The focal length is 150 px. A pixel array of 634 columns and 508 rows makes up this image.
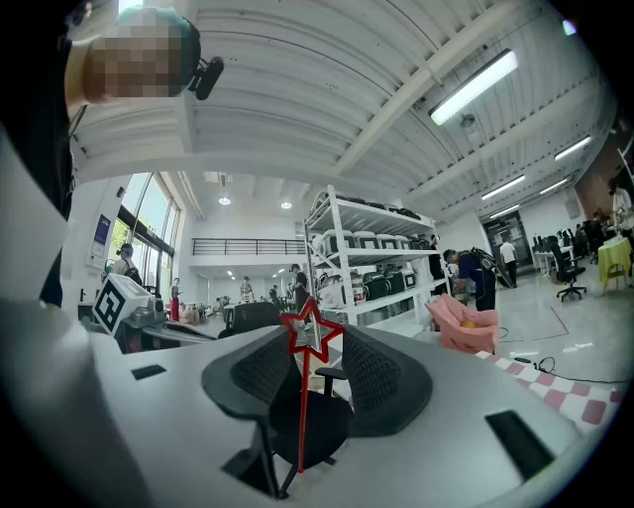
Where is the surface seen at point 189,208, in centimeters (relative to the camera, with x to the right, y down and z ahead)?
(-561.5, -198.7, 535.0)

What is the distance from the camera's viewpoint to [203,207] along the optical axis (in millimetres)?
5788

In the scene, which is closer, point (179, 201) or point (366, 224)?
point (366, 224)

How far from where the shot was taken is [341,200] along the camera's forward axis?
48.32 inches

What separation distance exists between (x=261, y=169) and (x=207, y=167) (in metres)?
0.700

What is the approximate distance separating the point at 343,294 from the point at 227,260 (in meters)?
6.809

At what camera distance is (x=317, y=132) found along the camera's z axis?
154.4 cm

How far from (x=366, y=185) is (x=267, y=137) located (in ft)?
5.805

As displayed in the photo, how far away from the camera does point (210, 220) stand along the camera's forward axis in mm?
6377

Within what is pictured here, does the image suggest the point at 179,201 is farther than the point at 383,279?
Yes

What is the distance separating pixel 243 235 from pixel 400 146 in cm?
697.5

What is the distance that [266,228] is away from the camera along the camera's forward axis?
23.957 ft

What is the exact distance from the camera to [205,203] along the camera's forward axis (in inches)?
219.22

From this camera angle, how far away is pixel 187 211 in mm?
5214

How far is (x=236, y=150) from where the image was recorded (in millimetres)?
1541

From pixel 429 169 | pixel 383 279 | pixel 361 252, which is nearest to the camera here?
pixel 361 252

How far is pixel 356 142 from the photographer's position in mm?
1661

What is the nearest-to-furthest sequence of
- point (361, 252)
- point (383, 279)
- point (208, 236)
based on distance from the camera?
point (361, 252) < point (383, 279) < point (208, 236)

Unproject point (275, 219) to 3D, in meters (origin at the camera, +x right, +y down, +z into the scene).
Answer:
(-2.091, -1.765, 7.585)

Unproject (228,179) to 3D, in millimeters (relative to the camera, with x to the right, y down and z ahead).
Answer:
(-3082, -2622, 4517)

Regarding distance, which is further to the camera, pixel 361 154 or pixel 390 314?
pixel 390 314

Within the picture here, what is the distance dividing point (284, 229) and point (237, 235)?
7.840 ft

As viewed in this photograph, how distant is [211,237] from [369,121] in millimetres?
7426
